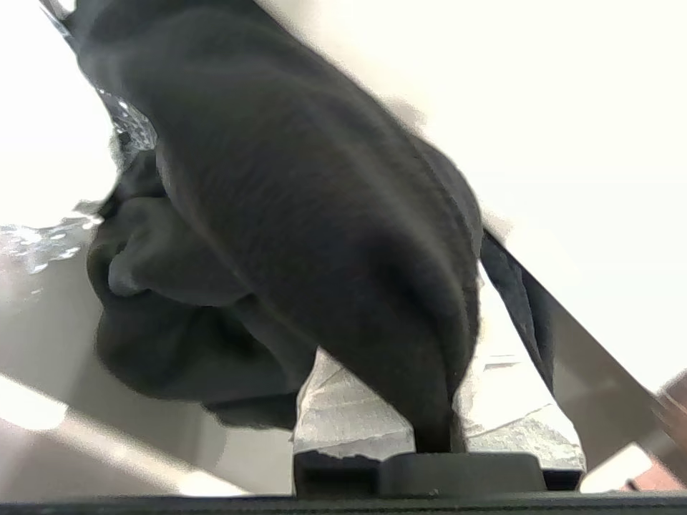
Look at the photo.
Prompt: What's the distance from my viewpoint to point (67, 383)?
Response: 0.224 metres from the camera.

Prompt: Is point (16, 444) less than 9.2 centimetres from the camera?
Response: no

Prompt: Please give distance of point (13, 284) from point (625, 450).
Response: Around 0.349 metres.

